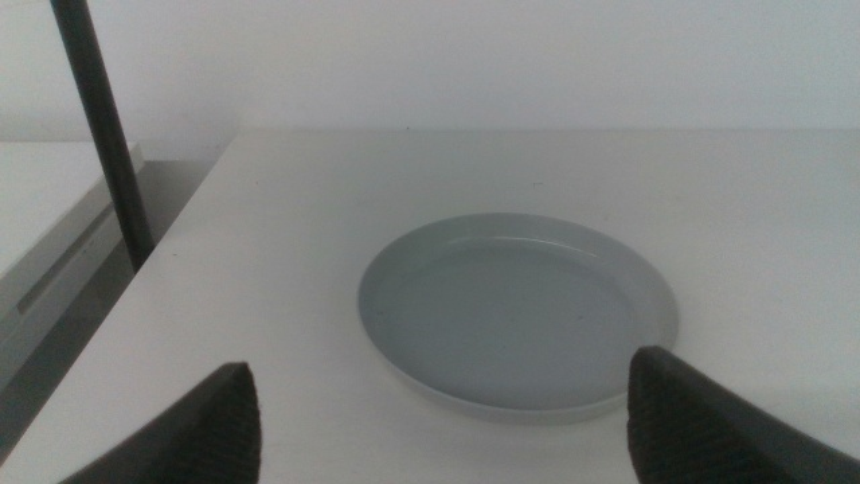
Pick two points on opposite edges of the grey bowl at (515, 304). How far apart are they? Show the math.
Real span ≈ 18.5 cm
Edges: (358, 293), (672, 341)
Span in the image = √((672 - 358)² + (341 - 293)²) = 318 px
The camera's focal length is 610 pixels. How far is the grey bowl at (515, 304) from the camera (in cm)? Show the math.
Distance = focal length · real span / span in the image = 610 · 18.5 / 318 = 35.5 cm
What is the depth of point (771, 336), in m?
0.358
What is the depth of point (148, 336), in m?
0.365
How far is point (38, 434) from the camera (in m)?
0.302
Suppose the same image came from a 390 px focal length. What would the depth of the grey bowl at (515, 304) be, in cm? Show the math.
Distance = focal length · real span / span in the image = 390 · 18.5 / 318 = 22.7 cm
